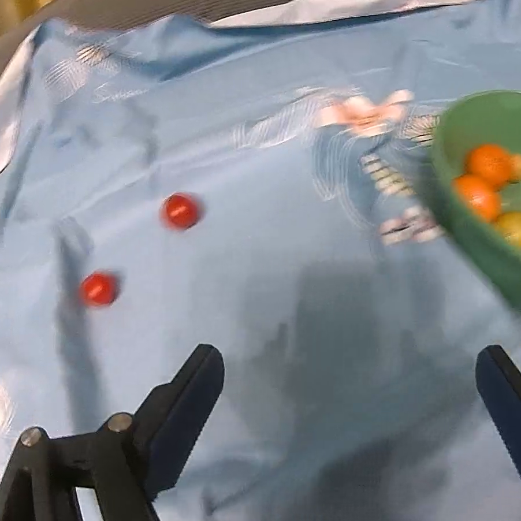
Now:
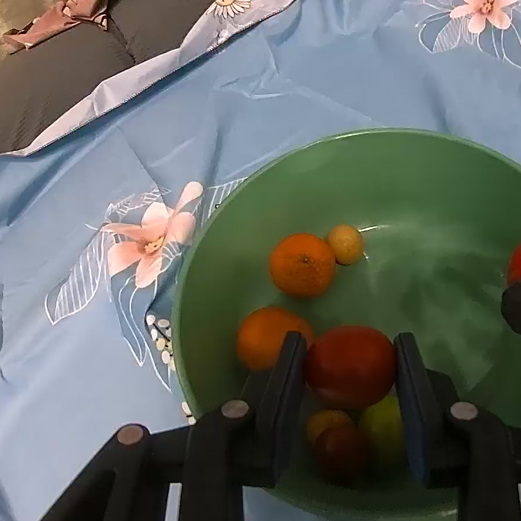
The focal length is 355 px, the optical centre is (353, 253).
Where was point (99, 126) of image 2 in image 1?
[286, 32]
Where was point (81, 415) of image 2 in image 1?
[242, 225]
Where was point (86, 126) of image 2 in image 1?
[276, 27]
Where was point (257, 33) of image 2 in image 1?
[440, 13]
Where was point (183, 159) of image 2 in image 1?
[375, 79]
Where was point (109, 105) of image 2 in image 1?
[302, 19]
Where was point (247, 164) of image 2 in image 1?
[435, 99]
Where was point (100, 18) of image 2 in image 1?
out of view
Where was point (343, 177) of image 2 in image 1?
out of view
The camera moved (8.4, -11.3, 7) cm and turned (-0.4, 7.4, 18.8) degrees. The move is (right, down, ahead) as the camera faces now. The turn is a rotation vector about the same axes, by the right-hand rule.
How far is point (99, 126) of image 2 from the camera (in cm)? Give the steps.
Match in image 1: (286, 32)
Lens distortion: too large to triangulate
Estimated depth ~ 39.1 cm
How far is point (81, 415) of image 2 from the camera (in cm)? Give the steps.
Match in image 1: (242, 225)
Lens distortion: too large to triangulate
Estimated depth ~ 19.1 cm
